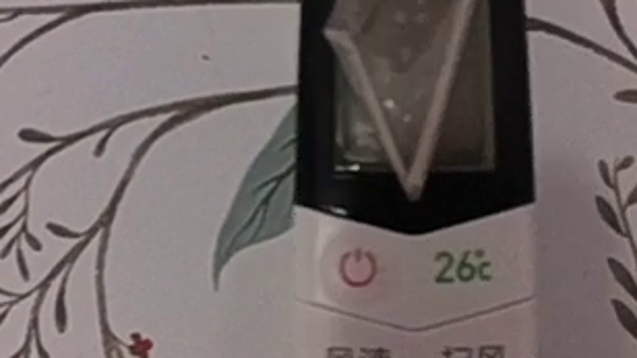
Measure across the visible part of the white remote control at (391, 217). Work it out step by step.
Actual span ≈ 2.7 cm
Endpoints: (296, 217), (530, 217)
Apparent span = 530 - 296 = 234 px
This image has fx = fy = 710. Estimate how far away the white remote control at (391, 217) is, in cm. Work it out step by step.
Depth = focal length · actual span / apparent span = 710 · 2.7 / 234 = 8.2 cm
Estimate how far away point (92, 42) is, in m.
0.111
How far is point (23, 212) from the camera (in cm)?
10.4
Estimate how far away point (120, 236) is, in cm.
10.4
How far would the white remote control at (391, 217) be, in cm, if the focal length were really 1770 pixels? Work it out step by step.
Depth = focal length · actual span / apparent span = 1770 · 2.7 / 234 = 20.4 cm
